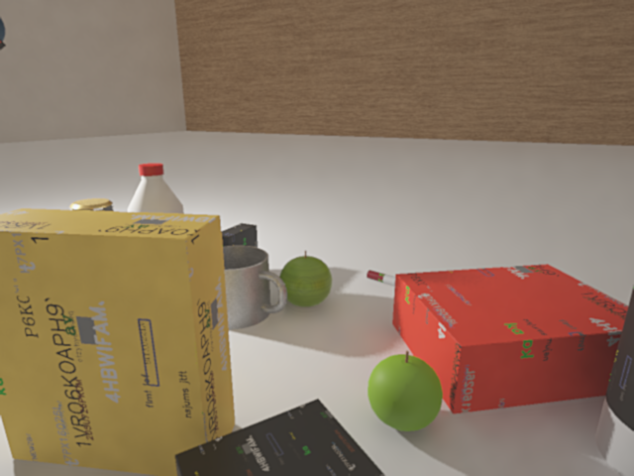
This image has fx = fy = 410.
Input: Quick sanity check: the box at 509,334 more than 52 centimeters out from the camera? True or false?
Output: false
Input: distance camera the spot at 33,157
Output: About 224.2 centimeters from the camera.
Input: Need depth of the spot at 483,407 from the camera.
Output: I'd say 36.6 centimeters.
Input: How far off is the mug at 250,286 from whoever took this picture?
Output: About 49.4 centimeters.
